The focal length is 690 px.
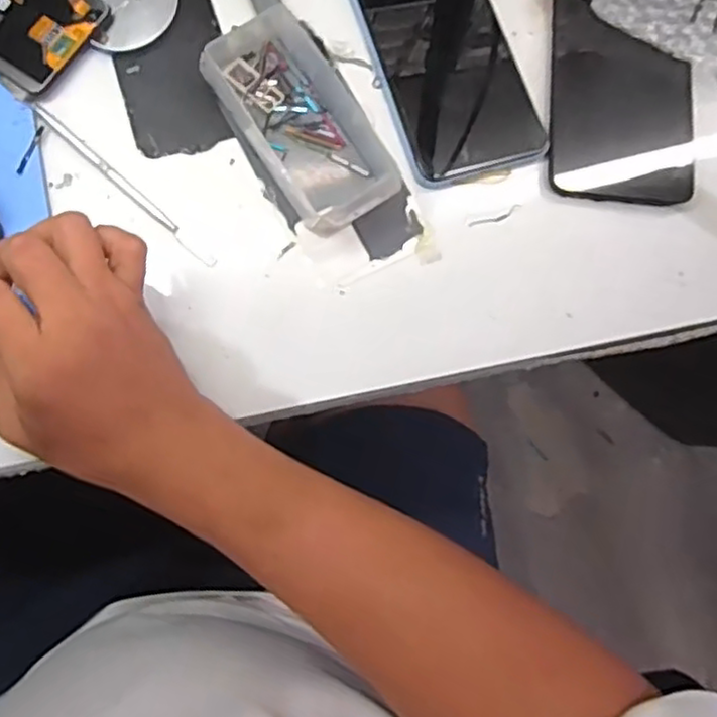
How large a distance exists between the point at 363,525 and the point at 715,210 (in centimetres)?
26.9

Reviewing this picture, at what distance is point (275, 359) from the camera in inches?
14.71

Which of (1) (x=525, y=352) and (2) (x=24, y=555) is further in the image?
(2) (x=24, y=555)

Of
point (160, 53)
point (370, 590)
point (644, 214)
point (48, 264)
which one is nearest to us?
point (48, 264)

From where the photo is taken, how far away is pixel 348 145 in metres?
0.393

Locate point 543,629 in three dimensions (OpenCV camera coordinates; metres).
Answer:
(0.074, 0.117, 0.349)

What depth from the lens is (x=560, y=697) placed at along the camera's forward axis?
0.337 meters

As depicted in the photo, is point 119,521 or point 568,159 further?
point 119,521

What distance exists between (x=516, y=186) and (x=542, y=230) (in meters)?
0.029

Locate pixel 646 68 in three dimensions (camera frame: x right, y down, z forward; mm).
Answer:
(157, -169, 430)

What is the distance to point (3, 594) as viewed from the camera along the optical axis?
1.678 feet

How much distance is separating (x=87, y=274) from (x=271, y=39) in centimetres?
19.1

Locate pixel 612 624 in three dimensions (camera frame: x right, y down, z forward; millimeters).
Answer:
(341, 375, 1165)

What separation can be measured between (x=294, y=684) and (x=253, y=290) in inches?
7.90

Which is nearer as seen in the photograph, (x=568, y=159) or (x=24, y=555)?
(x=568, y=159)

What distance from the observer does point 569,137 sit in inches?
16.36

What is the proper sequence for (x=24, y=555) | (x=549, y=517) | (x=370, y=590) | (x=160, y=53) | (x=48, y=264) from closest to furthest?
(x=48, y=264) → (x=370, y=590) → (x=160, y=53) → (x=24, y=555) → (x=549, y=517)

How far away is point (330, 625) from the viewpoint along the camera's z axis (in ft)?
1.116

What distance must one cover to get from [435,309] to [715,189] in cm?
17.2

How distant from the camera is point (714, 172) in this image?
1.430 ft

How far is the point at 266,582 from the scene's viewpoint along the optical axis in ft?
1.087

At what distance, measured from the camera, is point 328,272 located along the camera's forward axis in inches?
15.19

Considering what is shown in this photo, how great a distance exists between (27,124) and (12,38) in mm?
55
